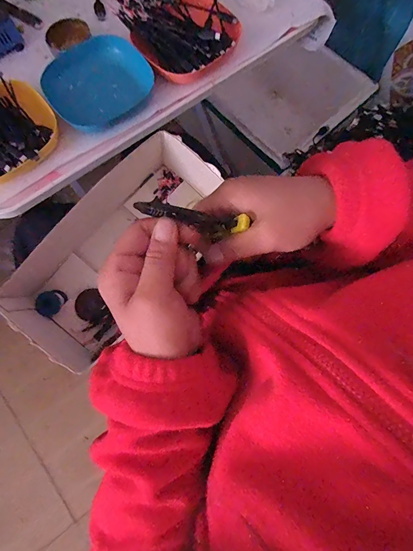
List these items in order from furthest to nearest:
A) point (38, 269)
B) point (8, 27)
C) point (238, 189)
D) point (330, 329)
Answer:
1. point (8, 27)
2. point (38, 269)
3. point (238, 189)
4. point (330, 329)

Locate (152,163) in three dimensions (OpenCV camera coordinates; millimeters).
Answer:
(-73, -153, 437)

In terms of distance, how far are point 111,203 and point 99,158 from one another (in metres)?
0.074

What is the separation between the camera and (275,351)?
0.693ft

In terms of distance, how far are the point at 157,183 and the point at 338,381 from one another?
1.140ft

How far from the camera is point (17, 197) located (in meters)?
0.418

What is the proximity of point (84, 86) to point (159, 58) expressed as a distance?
0.364ft

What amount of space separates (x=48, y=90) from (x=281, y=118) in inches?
29.79

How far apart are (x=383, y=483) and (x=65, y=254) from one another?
39.6 cm

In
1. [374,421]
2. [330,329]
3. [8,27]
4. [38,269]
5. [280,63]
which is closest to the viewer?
[374,421]

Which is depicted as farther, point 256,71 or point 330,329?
point 256,71

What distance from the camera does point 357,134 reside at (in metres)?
0.680

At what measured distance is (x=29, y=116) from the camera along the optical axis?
43.1 centimetres

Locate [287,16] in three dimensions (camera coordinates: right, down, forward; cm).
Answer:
(12.2, -38.9, 48.3)

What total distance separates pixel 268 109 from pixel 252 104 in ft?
0.173

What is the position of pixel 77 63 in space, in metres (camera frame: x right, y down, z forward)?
(-0.183, -0.302, 0.458)

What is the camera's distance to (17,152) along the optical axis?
0.401 m

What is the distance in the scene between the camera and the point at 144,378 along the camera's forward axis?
211mm

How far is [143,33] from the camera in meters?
0.445

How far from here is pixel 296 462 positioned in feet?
0.594

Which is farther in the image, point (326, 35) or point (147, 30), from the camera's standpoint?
point (326, 35)

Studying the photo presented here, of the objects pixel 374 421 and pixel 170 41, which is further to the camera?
pixel 170 41

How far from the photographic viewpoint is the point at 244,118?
1038 millimetres
